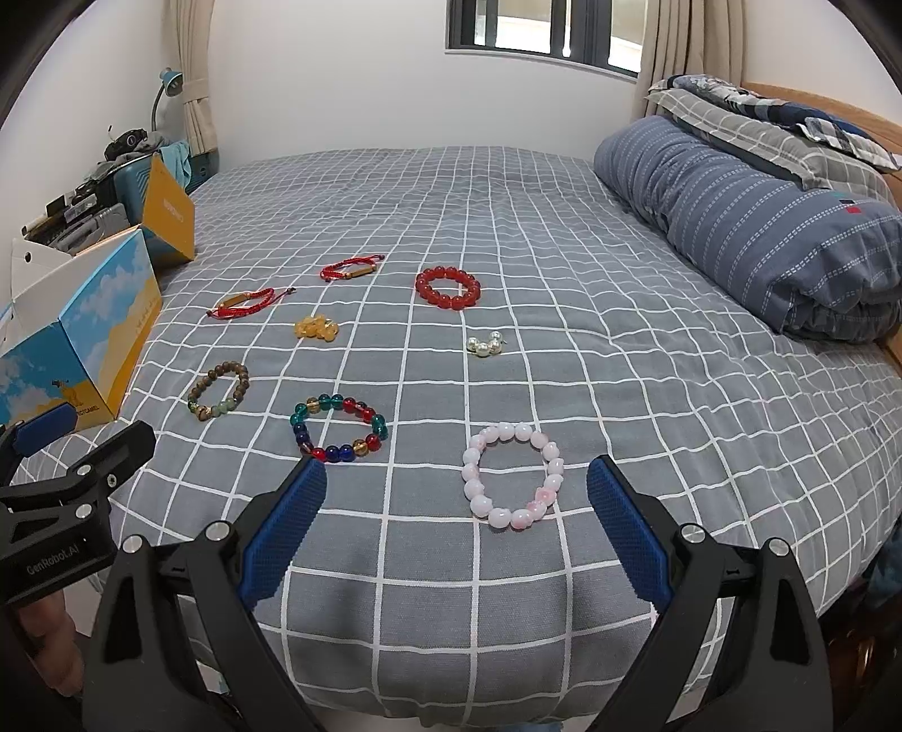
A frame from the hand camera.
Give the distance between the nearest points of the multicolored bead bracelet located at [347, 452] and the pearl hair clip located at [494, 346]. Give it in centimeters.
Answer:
9.8
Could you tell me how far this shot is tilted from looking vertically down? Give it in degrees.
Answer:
49
